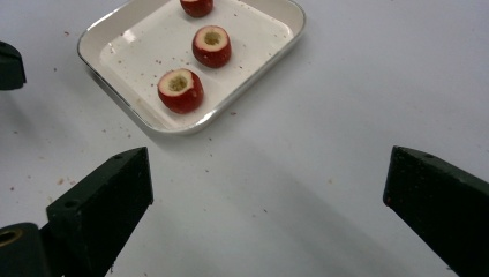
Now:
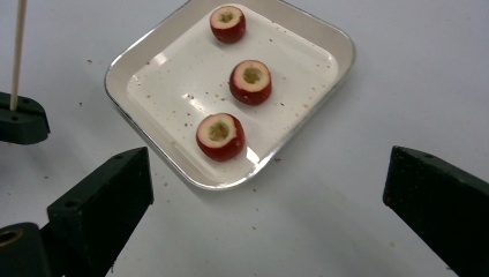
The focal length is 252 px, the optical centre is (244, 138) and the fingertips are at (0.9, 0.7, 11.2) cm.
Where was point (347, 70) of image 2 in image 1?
[298, 34]
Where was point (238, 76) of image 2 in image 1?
[199, 39]
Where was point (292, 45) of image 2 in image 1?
[254, 19]
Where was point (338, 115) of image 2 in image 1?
[290, 76]
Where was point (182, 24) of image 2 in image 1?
[155, 1]
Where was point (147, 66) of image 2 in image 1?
[120, 37]
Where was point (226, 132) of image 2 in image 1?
[185, 85]
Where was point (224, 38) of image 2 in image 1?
[191, 11]
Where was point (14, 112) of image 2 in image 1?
out of view
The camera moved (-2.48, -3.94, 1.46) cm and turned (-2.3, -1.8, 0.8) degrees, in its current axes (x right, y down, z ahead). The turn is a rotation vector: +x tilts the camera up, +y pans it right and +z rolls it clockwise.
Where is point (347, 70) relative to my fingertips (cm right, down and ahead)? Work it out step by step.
In image 1: (298, 34)
Lens distortion: small
Without the rotation = (298, 34) rotated by (2.3, 1.8, -0.8) degrees = (306, 20)
Disparity in y = 20 - 70 = -50 px
Pixels from centre = 20 - 138 = -118 px
Depth = (focal length × move down - pixels from centre × move ahead) / disparity = (252 × (-3.94) - (-118) × 1.46) / (-50) = (-992.88 - (-172.28)) / (-50) = -820.6 / (-50) = 16.4 cm
Right of the camera = (x - centre x) × depth / focal length = (347 - 244) × 16.4 / 252 = 6.7 cm
Down from the camera = (y - centre y) × depth / focal length = (70 - 138) × 16.4 / 252 = -4.4 cm
From the fingertips = (right, down, depth) - fingertips = (6.7, -4.4, 16.4) - (0.9, 0.7, 11.2) = (5.8, -5.1, 5.2) cm
If I closed now, would that point be between the fingertips? no
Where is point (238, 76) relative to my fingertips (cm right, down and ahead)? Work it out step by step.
In image 1: (199, 39)
Lens distortion: small
Without the rotation = (199, 39) rotated by (2.3, 1.8, -0.8) degrees = (205, 28)
Disparity in y = 28 - 76 = -48 px
Pixels from centre = 28 - 138 = -110 px
Depth = (focal length × move down - pixels from centre × move ahead) / disparity = (252 × (-3.94) - (-110) × 1.46) / (-48) = (-992.88 - (-160.6)) / (-48) = -832.28 / (-48) = 17.3 cm
Right of the camera = (x - centre x) × depth / focal length = (238 - 244) × 17.3 / 252 = -0.4 cm
Down from the camera = (y - centre y) × depth / focal length = (76 - 138) × 17.3 / 252 = -4.3 cm
From the fingertips = (right, down, depth) - fingertips = (-0.4, -4.3, 17.3) - (0.9, 0.7, 11.2) = (-1.3, -5.0, 6.1) cm
If I closed now, would that point be between the fingertips? no
